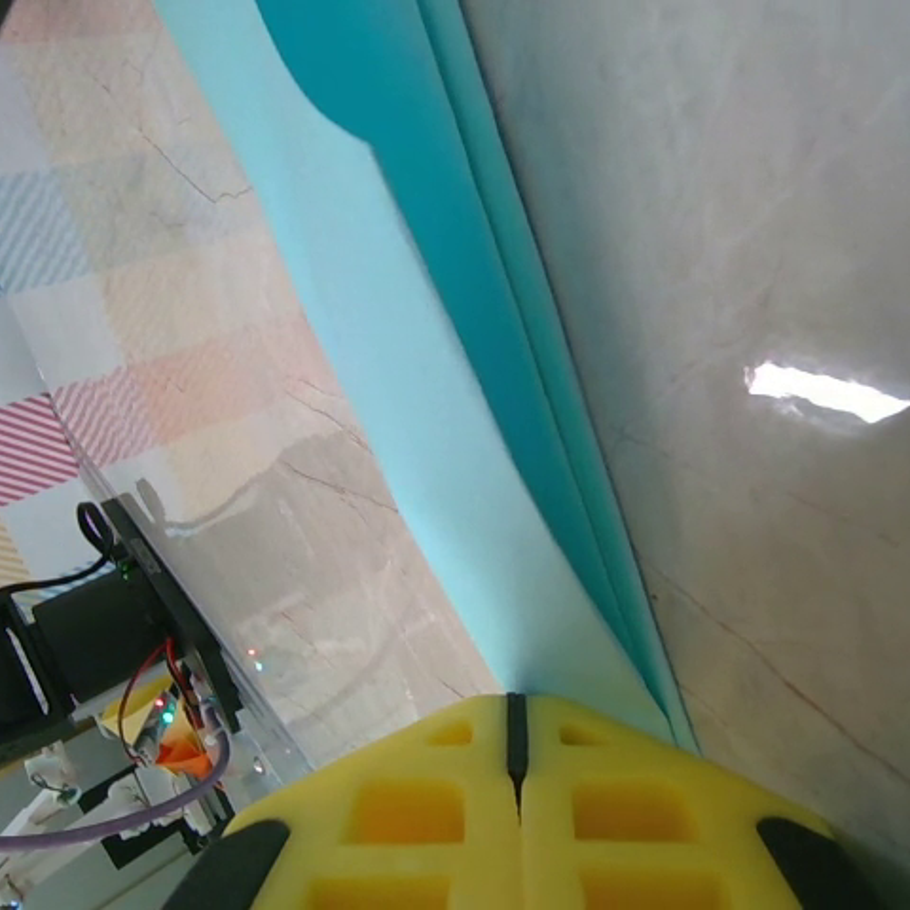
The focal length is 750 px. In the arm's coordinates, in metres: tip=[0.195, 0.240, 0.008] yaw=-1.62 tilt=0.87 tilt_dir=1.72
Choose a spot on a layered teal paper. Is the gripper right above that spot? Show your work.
Layered teal paper: pixel (349, 103)
Going straight down, the gripper lands at: (551, 716)
Error right in the image ≈ -0.021 m
Error up in the image ≈ 0.071 m
Image right, in the arm's axes = (cos(yaw), sin(yaw)) = (cos(-1.62), sin(-1.62)) = (-0.049, -0.999)
Image up, in the arm's axes = (-sin(yaw), cos(yaw)) = (0.999, -0.049)
Move = error right * image right + error up * image up = -0.021 * (-0.049, -0.999) + 0.071 * (0.999, -0.049) = (0.072, 0.018) m
New position = tip + move = (0.195, 0.240) + (0.072, 0.018) = (0.267, 0.258) m
Distance to move = sqrt(0.072^2 + 0.018^2) = 0.074 m
Lined up (within 0.02 m)? 0.074 >= 0.02, so no
